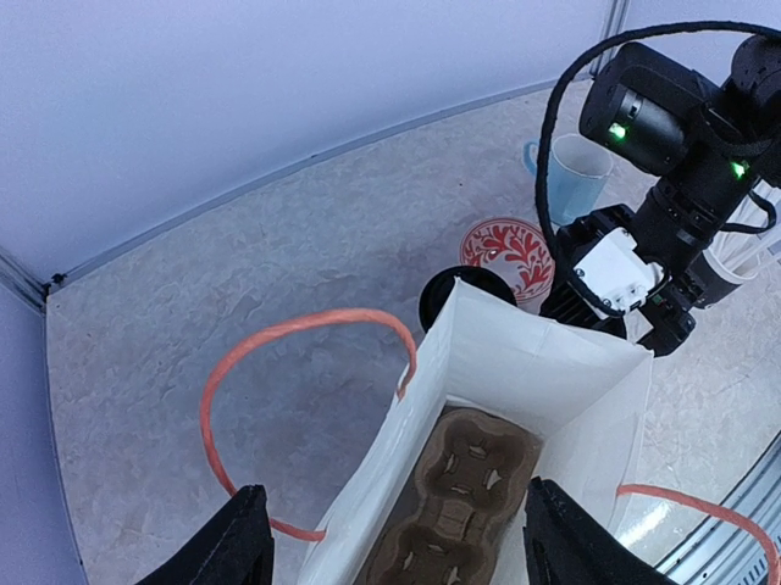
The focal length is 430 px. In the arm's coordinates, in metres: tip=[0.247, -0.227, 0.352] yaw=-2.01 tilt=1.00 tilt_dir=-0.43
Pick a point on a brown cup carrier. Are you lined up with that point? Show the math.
Brown cup carrier: at (470, 501)
Going straight down, the gripper lands at: (404, 523)
Offset right in the image ≈ 0.064 m
Offset up in the image ≈ 0.019 m
Image right, in the arm's axes = (cos(yaw), sin(yaw)) = (cos(-2.01), sin(-2.01)) = (-0.425, -0.905)
Image up, in the arm's axes = (-sin(yaw), cos(yaw)) = (0.905, -0.425)
Move = offset right × image right + offset up × image up = 0.064 × (-0.425, -0.905) + 0.019 × (0.905, -0.425) = (-0.010, -0.066) m
New position = tip + move = (0.247, -0.227) + (-0.010, -0.066) = (0.237, -0.293) m
Distance to move = √((-0.010)² + (-0.066)²) = 0.067 m
Lined up (within 0.02 m)? 0.067 ≥ 0.02, so no
